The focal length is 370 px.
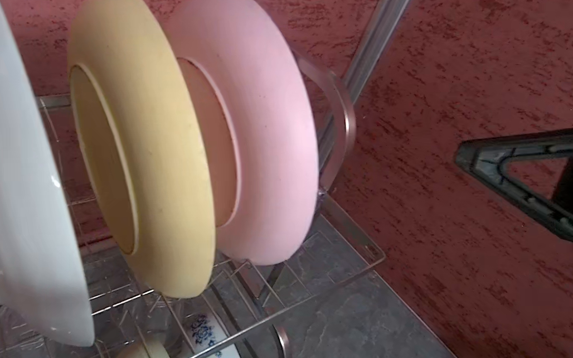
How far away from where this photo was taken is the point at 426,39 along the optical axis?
73.1cm

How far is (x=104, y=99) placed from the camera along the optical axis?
0.597ft

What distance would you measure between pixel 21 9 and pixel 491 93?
2.190ft

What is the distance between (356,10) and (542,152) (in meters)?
0.536

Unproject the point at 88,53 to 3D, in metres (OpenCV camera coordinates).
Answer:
(-0.105, -0.063, 0.184)

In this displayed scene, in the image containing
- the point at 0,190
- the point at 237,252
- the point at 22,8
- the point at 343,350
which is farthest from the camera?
the point at 343,350

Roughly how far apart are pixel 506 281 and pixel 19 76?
772mm

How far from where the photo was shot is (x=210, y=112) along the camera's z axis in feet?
0.731

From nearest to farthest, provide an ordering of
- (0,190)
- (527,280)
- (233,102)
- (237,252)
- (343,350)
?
1. (0,190)
2. (233,102)
3. (237,252)
4. (343,350)
5. (527,280)

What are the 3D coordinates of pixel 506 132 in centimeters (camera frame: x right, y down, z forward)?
(32.2, -6.5, 68.1)

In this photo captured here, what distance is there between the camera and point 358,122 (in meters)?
0.850

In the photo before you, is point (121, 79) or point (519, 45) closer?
point (121, 79)

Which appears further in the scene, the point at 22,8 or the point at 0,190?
the point at 22,8

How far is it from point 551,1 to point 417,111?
0.218 m

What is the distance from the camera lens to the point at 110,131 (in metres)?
0.188

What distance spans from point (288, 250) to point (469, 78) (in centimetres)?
56.5

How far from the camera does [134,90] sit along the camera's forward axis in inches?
6.56

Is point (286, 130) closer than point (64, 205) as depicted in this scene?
No

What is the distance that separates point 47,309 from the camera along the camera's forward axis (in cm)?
14.1

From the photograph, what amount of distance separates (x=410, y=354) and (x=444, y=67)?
45.6 centimetres

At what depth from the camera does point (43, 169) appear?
0.121 meters

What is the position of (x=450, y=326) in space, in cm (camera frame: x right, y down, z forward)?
(29.4, 26.2, 80.0)

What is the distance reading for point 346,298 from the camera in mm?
733
